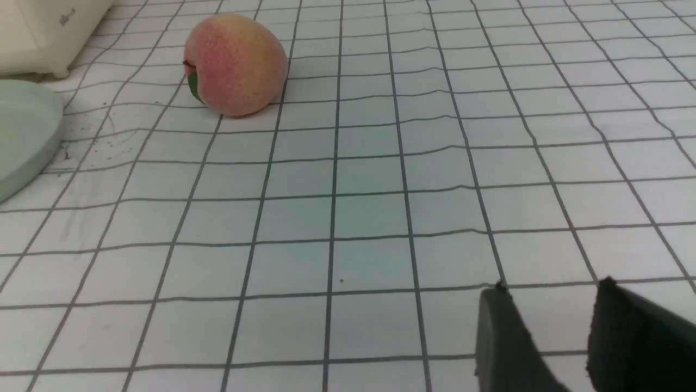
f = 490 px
What depth does the camera see the peach at 235,64 at? No need to be exact.
361 millimetres
The spot at 533,89 — depth? No need to be exact.
407 millimetres
Which is further off, the spot at 543,57 or the spot at 280,282?
The spot at 543,57
which is deeper the spot at 229,25 or the spot at 339,313
The spot at 229,25
Quick one: depth of the spot at 80,80? No need to be exact.
467 millimetres
Find the depth of the spot at 116,256. No need to be exact.
300 millimetres
